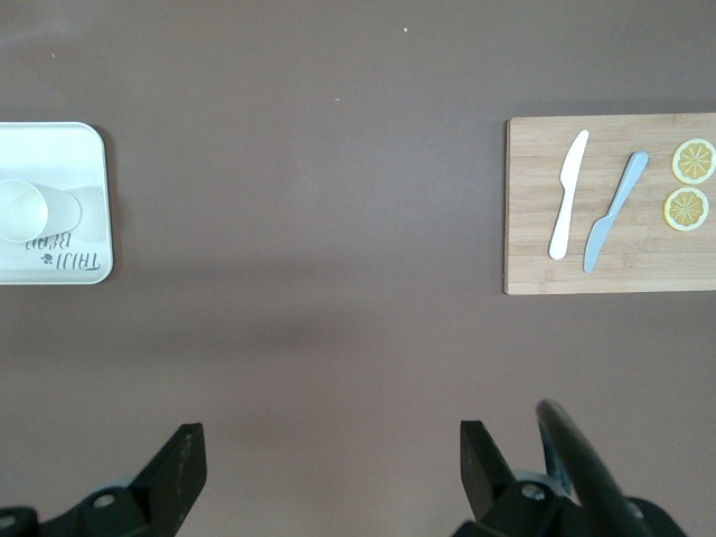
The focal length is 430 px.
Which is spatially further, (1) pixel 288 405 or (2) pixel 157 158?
(1) pixel 288 405

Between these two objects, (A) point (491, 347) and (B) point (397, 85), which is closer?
(B) point (397, 85)

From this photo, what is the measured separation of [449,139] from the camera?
0.585 metres

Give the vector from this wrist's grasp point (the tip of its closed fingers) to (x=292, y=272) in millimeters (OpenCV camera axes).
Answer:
(-85, -57, 445)

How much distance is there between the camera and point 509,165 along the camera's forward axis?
580 mm

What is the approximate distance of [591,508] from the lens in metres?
0.095

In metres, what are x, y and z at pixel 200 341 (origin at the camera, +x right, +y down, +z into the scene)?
(-0.230, 0.103, 0.622)

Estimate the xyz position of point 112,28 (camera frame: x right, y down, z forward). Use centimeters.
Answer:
(-33.0, -32.1, 56.9)

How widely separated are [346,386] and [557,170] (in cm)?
41.9

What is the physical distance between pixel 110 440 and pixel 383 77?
2.151ft

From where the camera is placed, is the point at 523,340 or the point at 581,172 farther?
the point at 523,340

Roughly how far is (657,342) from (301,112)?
1.966 feet

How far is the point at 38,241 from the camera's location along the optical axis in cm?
60.5

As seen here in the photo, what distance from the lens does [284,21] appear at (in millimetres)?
568

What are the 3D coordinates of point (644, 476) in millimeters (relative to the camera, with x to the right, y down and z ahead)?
(427, 309, 643)

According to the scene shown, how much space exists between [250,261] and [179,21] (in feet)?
1.083

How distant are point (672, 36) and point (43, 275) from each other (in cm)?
92.1

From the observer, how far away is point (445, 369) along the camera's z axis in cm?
62.5

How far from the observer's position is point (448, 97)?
57.8 cm

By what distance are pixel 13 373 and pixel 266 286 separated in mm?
398

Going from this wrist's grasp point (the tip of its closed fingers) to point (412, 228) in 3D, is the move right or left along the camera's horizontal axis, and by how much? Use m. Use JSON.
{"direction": "right", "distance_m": 0.082}

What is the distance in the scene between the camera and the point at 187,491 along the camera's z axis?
0.438ft

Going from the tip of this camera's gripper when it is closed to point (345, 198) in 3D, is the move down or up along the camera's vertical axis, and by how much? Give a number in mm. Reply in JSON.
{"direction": "up", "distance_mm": 158}

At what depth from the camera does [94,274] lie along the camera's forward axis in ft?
1.998

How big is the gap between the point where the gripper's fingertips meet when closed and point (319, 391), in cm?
48.3
